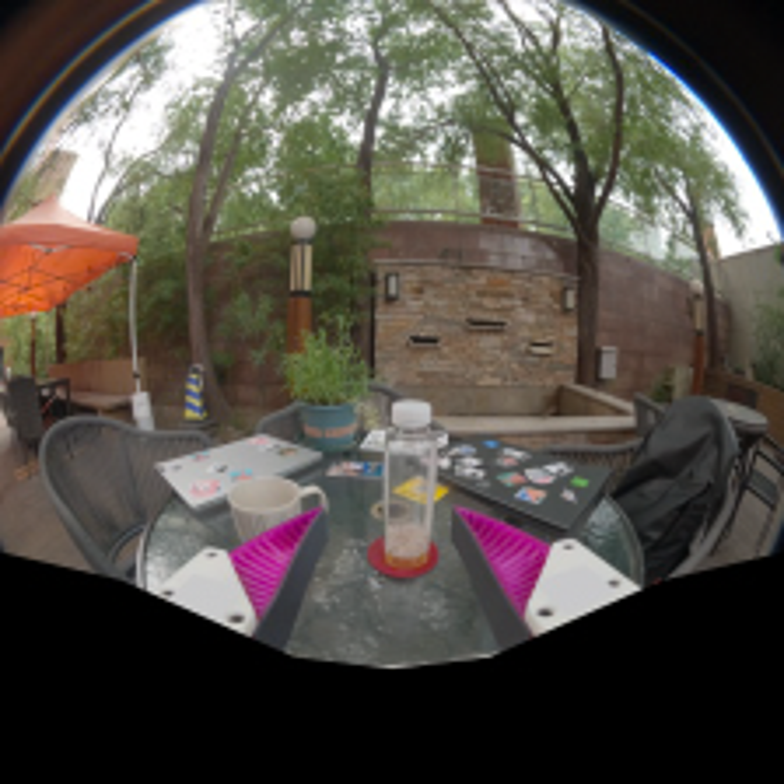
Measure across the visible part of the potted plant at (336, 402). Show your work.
True size ≈ 27.0 cm
Endpoints: (311, 333), (350, 441)
Size in the image = √((350 - 311)² + (441 - 333)²) = 115 px
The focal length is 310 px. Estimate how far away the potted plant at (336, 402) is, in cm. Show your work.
Distance from the camera = focal length · true size / size in the image = 310 · 27.0 / 115 = 72.8 cm
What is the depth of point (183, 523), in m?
0.344
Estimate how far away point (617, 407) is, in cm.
207.2
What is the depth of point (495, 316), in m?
3.084
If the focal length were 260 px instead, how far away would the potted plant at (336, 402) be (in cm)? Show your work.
Distance from the camera = focal length · true size / size in the image = 260 · 27.0 / 115 = 61.0 cm
